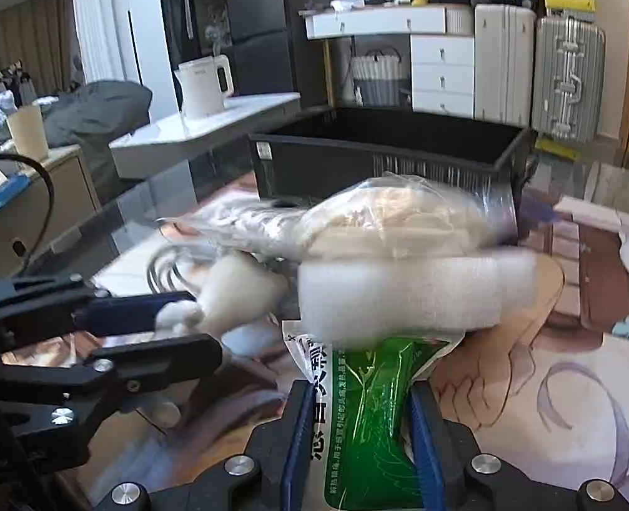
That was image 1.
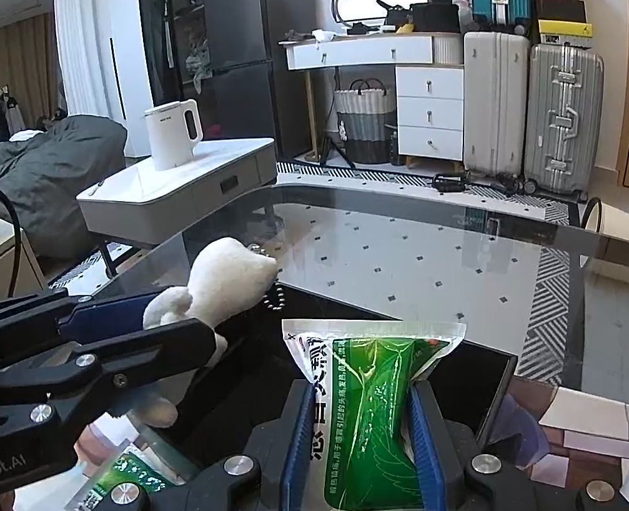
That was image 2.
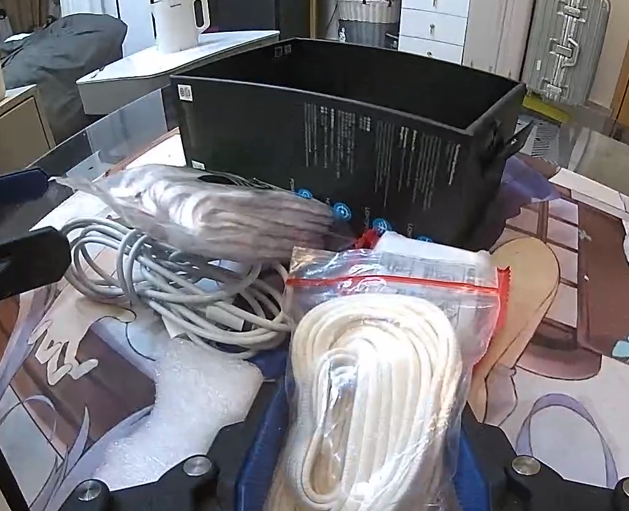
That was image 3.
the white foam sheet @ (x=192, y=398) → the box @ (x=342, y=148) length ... 0.110 m
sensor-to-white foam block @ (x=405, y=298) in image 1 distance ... 0.115 m
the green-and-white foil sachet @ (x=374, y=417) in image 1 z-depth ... 0.105 m
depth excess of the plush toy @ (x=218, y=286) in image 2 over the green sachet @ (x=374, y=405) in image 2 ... 0.054 m
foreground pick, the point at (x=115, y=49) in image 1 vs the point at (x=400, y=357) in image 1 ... The point at (x=400, y=357) in image 1
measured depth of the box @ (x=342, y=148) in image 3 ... 0.154 m
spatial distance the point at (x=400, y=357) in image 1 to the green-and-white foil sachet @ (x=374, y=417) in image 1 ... 0.021 m
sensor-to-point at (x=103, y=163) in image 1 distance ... 1.588 m
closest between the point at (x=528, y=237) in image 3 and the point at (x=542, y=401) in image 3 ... The point at (x=542, y=401) in image 3
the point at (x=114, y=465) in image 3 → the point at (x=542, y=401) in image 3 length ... 0.152 m
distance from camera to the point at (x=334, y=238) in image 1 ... 0.128 m
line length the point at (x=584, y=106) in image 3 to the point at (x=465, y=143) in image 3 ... 1.908 m
